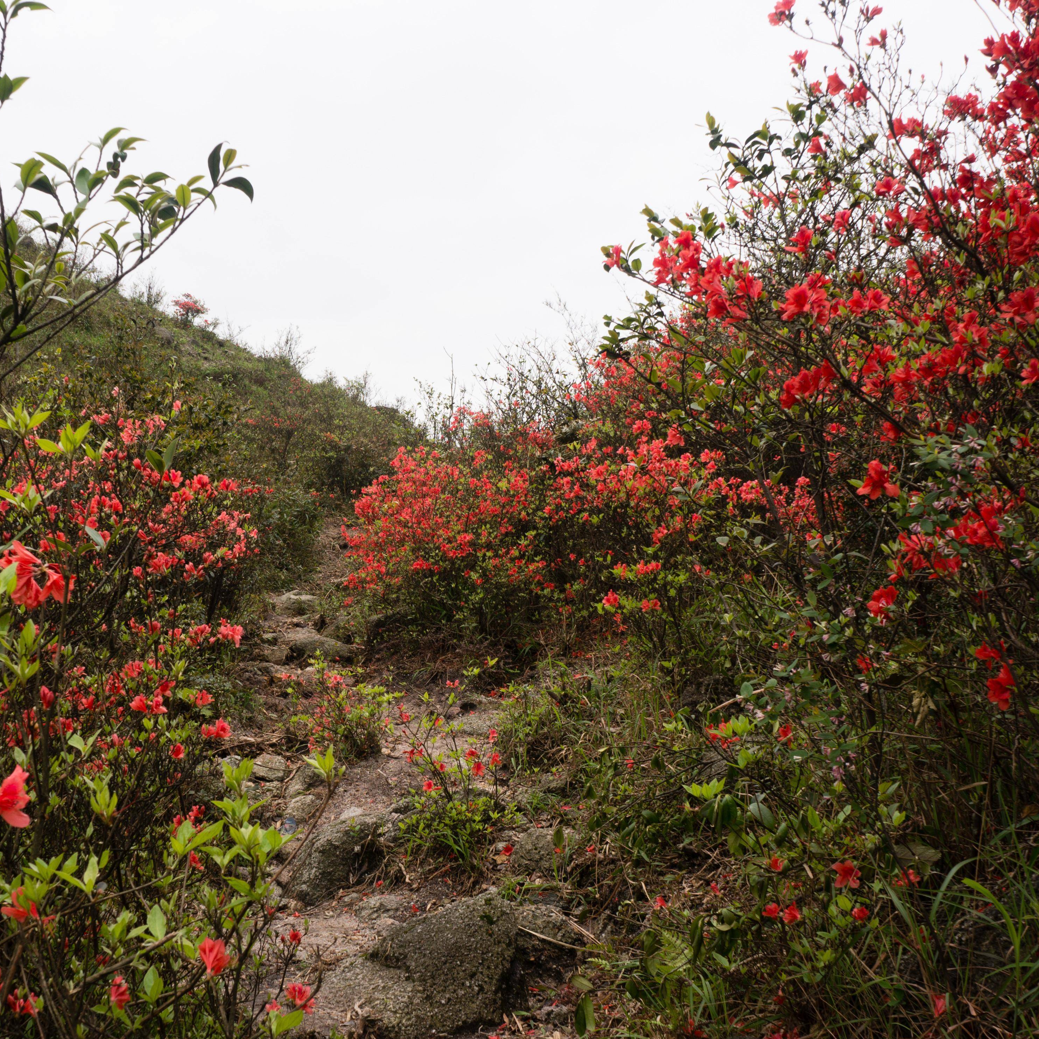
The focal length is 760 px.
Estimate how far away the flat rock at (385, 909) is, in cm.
325.4
